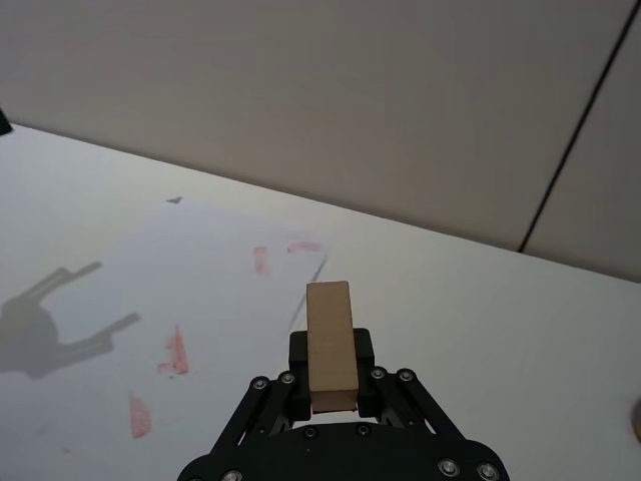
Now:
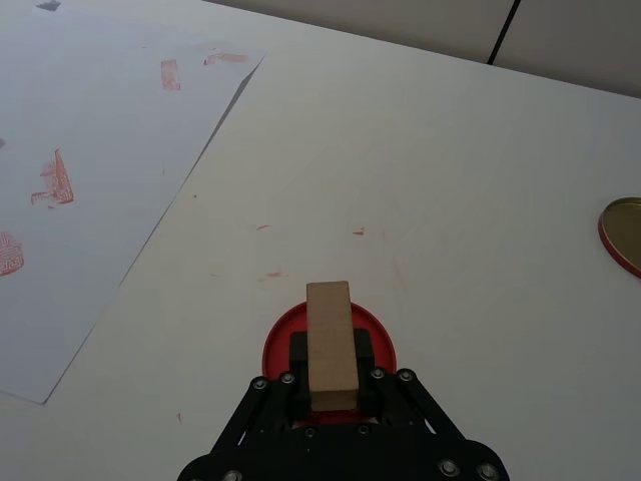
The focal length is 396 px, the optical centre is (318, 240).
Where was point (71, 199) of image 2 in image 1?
[186, 371]
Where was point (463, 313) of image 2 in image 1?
out of view
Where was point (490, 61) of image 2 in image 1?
[520, 249]
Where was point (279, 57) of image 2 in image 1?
[346, 245]
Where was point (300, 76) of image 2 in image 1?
[363, 263]
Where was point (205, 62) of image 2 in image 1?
[289, 250]
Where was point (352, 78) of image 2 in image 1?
[405, 265]
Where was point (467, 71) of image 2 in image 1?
[501, 259]
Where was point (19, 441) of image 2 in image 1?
out of view
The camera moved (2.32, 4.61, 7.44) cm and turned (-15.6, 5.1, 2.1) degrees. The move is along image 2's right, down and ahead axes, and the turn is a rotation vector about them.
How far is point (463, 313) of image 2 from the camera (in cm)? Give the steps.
Match in image 1: out of view, so can't triangulate
Depth ≈ 21.7 cm
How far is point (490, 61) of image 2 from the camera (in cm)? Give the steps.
Match in image 1: (520, 249)
Lens distortion: small
Corrected for the turn = (520, 249) rotated by (15.6, -5.1, -2.1) degrees = (481, 134)
Disparity in y = 134 - 61 = 73 px
Pixels from centre = 134 - 240 = -106 px
Depth = (focal length × move down - pixels from centre × move ahead) / disparity = (396 × 4.61 - (-106) × 7.44) / 73 = (1825.56 - (-788.64)) / 73 = 2614.2 / 73 = 35.8 cm
